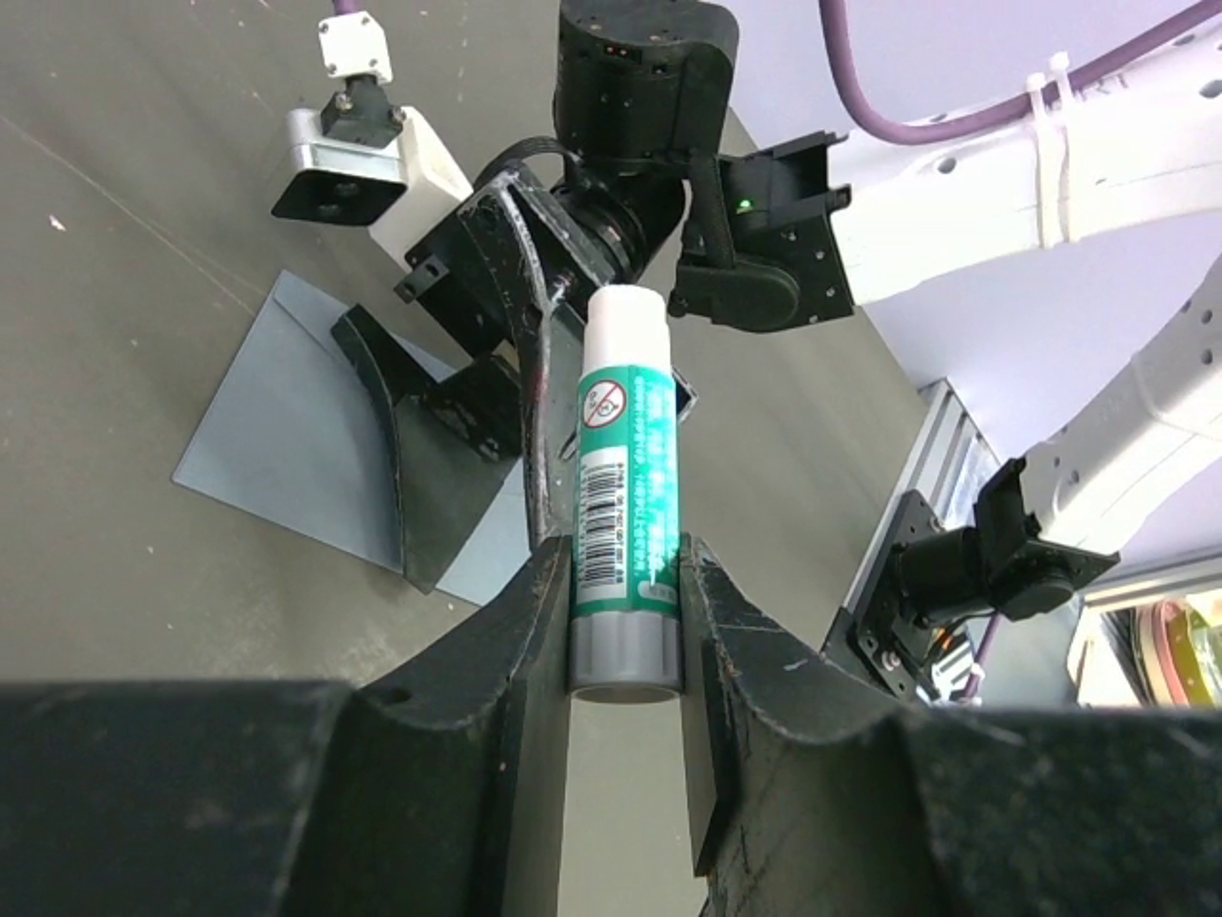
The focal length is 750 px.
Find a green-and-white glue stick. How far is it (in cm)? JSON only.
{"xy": [625, 658], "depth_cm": 11.7}
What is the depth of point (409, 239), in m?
0.29
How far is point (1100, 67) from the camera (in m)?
0.28
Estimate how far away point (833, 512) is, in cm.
56.4
